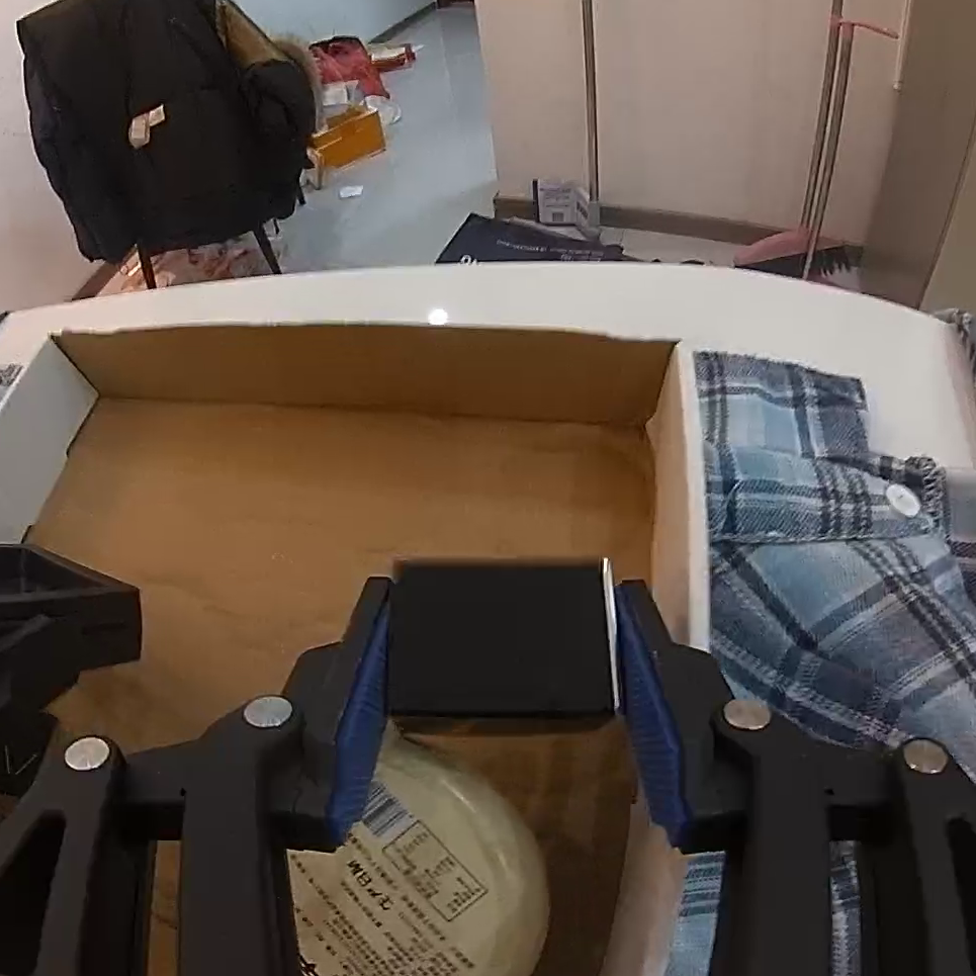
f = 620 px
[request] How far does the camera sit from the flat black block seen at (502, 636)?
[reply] I'd say 10 centimeters.
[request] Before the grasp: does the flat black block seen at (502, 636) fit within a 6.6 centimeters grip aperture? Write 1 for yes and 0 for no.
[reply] 1
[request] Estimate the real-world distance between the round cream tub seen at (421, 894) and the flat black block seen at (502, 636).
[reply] About 5 centimeters, straight-line.
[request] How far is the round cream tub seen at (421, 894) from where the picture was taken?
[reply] 9 centimeters, roughly.
